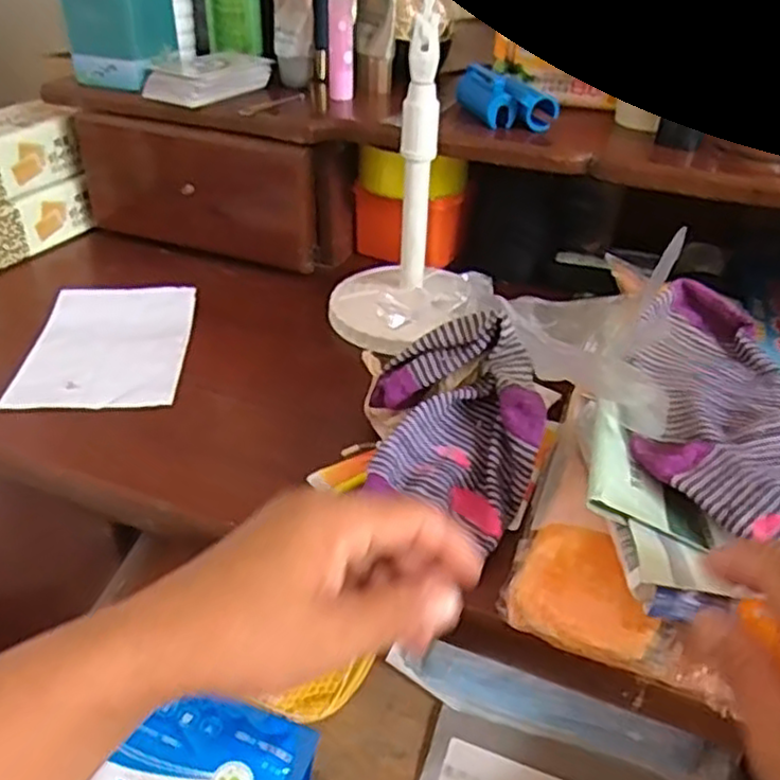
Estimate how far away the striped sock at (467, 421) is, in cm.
38.6
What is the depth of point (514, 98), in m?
0.548
